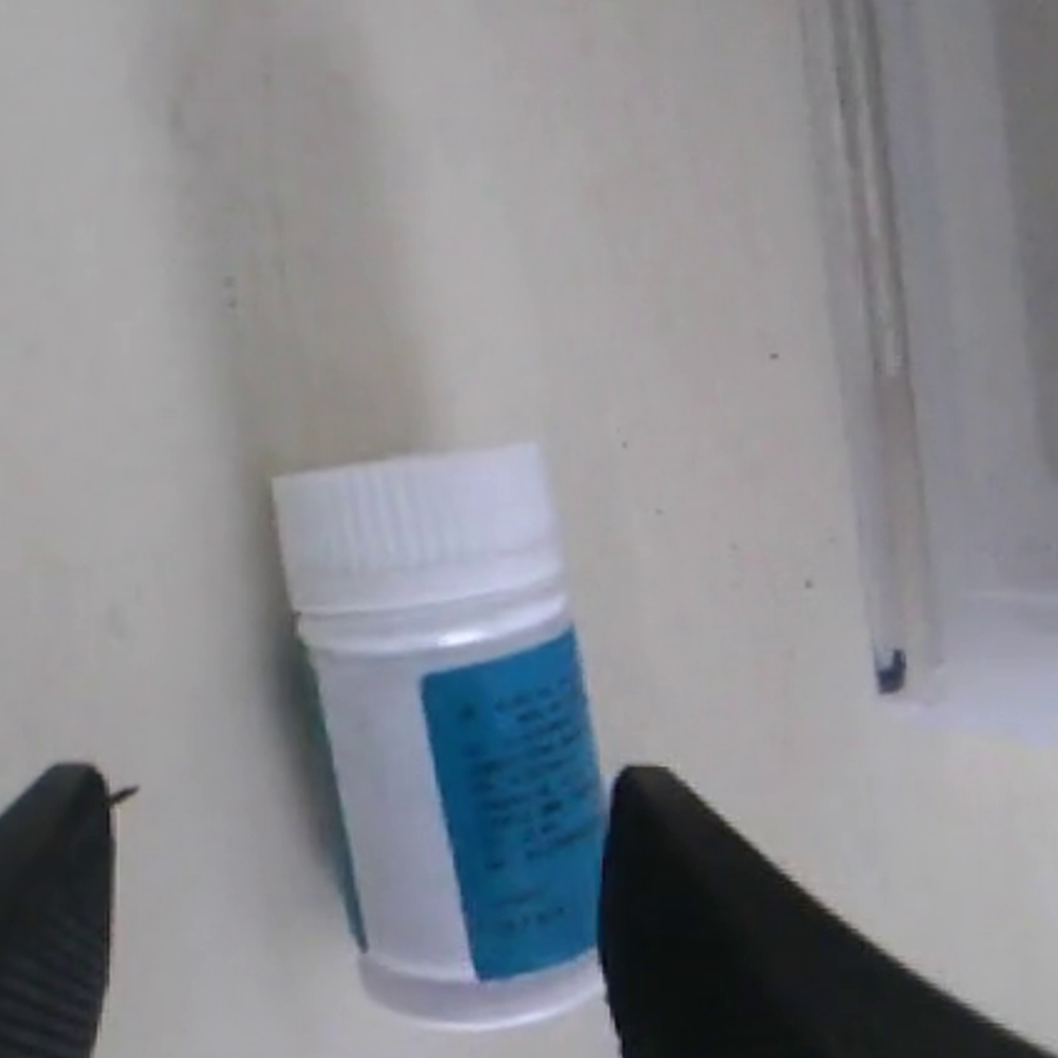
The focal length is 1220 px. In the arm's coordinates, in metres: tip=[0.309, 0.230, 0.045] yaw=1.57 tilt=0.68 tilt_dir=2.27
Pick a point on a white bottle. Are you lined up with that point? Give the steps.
White bottle: pixel (421, 561)
Going straight down, the gripper lands at: (151, 776)
Error right in the image ≈ 0.022 m
Error up in the image ≈ 0.029 m
Image right, in the arm's axes = (cos(yaw), sin(yaw)) = (cos(1.57), sin(1.57)) = (0.001, 1.000)
Image up, in the arm's axes = (-sin(yaw), cos(yaw)) = (-1.000, 0.001)
Move = error right × image right + error up × image up = 0.022 × (0.001, 1.000) + 0.029 × (-1.000, 0.001) = (-0.029, 0.022) m
Target = tip + move = (0.309, 0.230) + (-0.029, 0.022) = (0.280, 0.252) m
Length of the move = √((-0.029)² + 0.022²) = 0.036 m
Lined up (within 0.02 m)? 0.036 ≥ 0.02, so no
